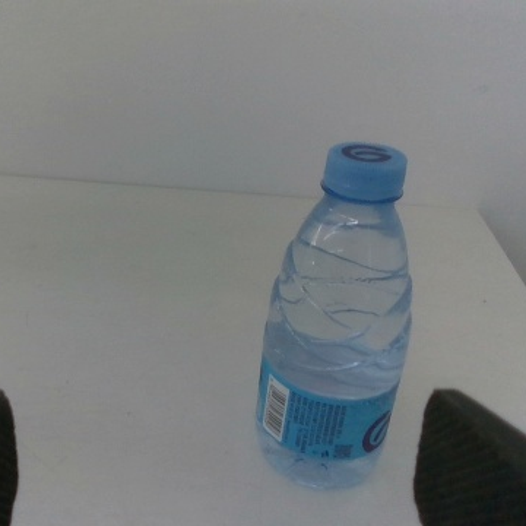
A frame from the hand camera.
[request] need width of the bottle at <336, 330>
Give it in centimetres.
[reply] 5.9 cm
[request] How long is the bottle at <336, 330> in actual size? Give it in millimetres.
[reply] 158 mm
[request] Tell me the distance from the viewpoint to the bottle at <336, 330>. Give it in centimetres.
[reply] 26.9 cm
